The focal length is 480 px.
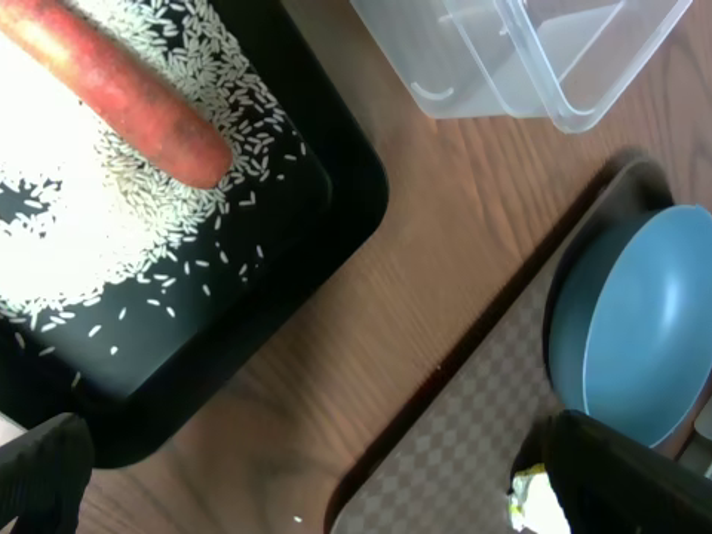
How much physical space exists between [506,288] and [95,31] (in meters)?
0.298

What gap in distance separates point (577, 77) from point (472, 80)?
0.054m

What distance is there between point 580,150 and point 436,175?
0.143 m

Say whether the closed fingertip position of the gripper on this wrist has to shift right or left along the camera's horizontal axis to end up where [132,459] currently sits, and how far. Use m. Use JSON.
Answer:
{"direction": "left", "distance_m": 0.083}

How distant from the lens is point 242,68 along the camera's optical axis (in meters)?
0.227

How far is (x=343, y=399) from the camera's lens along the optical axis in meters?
0.298

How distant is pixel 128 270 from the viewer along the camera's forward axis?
0.215m

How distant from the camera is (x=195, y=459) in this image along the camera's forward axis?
0.252 meters

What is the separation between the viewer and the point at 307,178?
0.256 metres

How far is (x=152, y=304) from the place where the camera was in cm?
22.3

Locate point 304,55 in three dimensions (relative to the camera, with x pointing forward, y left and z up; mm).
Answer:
(207, 22, 92)

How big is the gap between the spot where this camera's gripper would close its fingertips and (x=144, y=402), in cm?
15.7

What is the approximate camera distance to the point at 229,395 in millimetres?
256

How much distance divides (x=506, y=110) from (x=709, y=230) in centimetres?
26.8

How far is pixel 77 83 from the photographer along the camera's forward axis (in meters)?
0.175

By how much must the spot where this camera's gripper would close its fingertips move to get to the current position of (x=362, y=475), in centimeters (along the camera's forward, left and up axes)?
(22.3, -1.2, -10.4)

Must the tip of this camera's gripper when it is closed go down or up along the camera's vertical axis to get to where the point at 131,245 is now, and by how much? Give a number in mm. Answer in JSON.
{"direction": "up", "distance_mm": 44}

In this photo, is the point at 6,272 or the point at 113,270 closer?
the point at 6,272

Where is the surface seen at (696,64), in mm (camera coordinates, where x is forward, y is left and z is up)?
(442, -297, 177)

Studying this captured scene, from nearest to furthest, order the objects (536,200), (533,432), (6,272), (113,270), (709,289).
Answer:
(6,272) → (113,270) → (536,200) → (533,432) → (709,289)

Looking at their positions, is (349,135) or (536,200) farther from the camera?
(536,200)

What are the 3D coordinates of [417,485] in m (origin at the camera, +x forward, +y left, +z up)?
(0.339, -0.042, -0.153)

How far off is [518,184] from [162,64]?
9.68 inches

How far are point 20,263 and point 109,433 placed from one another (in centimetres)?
8.4

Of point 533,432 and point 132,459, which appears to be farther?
point 533,432

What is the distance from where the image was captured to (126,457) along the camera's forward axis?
0.626ft

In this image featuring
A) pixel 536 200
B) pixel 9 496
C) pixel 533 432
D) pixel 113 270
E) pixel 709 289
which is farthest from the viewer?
pixel 709 289
